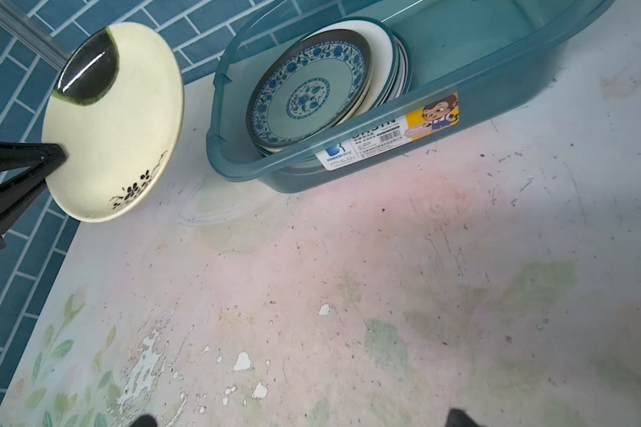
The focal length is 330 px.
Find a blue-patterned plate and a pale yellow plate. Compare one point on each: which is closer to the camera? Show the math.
Blue-patterned plate: pixel (304, 95), depth ~ 38.3 cm
Pale yellow plate: pixel (116, 125), depth ~ 29.7 cm
Depths: 29.7 < 38.3
Closer to the camera: pale yellow plate
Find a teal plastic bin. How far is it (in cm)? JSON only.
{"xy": [479, 99], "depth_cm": 27.3}
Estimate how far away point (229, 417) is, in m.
0.325
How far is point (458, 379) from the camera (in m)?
0.240
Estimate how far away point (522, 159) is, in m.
0.276
